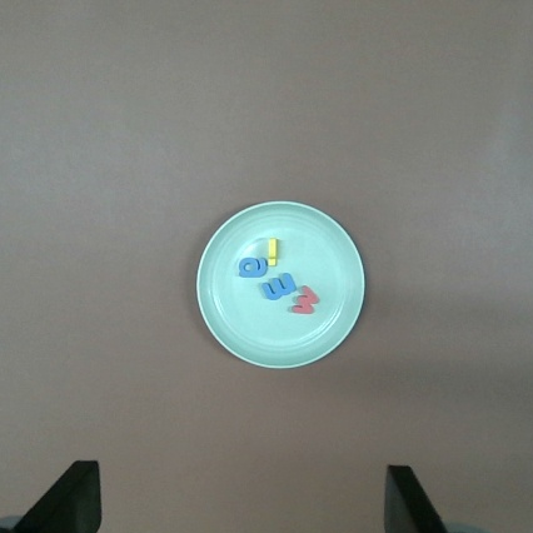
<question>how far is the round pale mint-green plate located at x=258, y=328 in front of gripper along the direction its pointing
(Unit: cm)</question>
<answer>44.1</answer>
